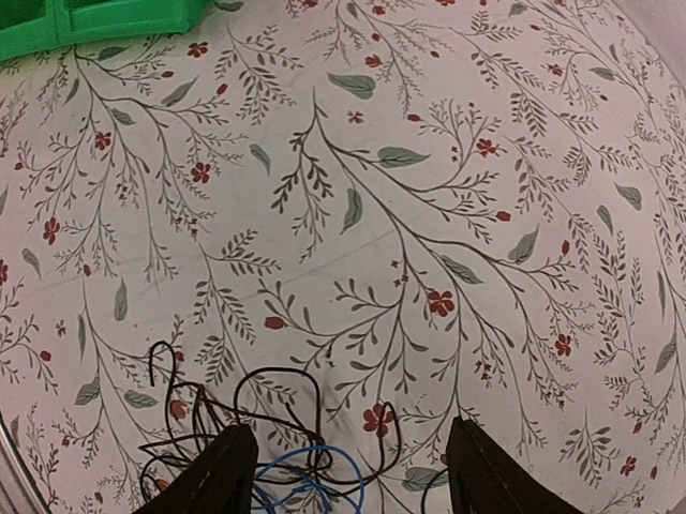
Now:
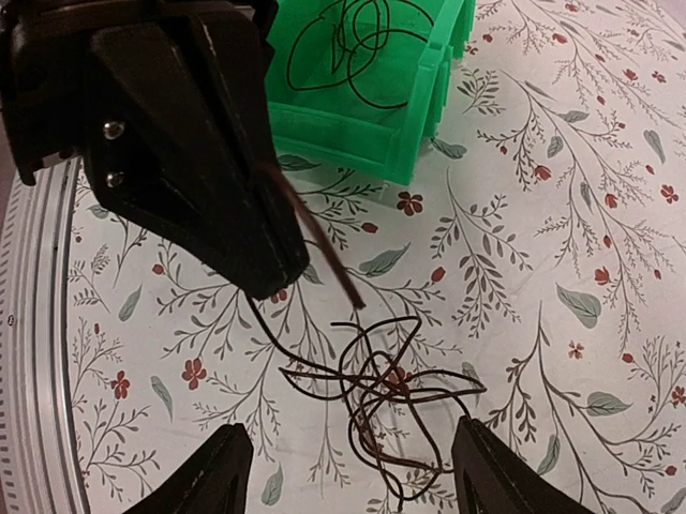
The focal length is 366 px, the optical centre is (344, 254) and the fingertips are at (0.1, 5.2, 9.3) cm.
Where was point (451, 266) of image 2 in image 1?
[232, 80]
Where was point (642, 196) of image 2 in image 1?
[413, 3]
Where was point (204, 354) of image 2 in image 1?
[56, 212]
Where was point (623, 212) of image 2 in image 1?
[391, 16]
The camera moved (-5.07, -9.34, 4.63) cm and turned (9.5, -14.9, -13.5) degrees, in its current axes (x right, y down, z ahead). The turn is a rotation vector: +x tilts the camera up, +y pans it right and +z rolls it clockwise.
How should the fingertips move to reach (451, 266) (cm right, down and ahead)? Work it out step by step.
Same point in image 1: (232, 80)
Lens distortion: too large to triangulate
Depth by eye: about 20.2 cm
Right of the camera: about 6.1 cm
Down from the camera: about 0.7 cm
From the fingertips = (right, down, depth) - fingertips = (6.1, 0.7, 20.2) - (0.1, 5.2, 9.3) = (6.0, -4.5, 10.9) cm
Is that point where the fingertips would close? no
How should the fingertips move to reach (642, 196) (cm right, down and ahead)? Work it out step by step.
Same point in image 1: (413, 3)
Lens distortion: too large to triangulate
Depth by eye: about 19.5 cm
Right of the camera: about 20.9 cm
Down from the camera: about -4.1 cm
From the fingertips = (right, down, depth) - fingertips = (20.9, -4.1, 19.5) - (0.1, 5.2, 9.3) = (20.8, -9.3, 10.2) cm
Is that point where the fingertips would close? no
